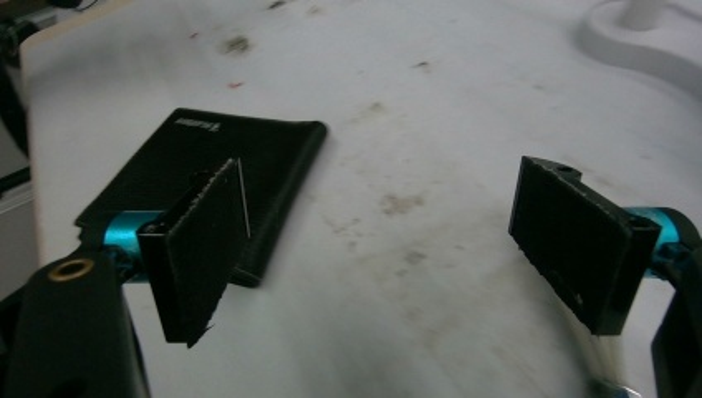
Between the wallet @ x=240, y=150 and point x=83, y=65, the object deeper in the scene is point x=83, y=65.
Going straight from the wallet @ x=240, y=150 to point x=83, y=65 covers 22.4 cm.
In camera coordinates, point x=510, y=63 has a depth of 23.2 cm.
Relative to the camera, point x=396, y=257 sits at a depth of 16.4 cm.
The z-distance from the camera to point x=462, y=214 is 17.2 cm.
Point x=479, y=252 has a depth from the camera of 15.9 cm.
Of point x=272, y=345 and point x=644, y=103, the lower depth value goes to point x=272, y=345.
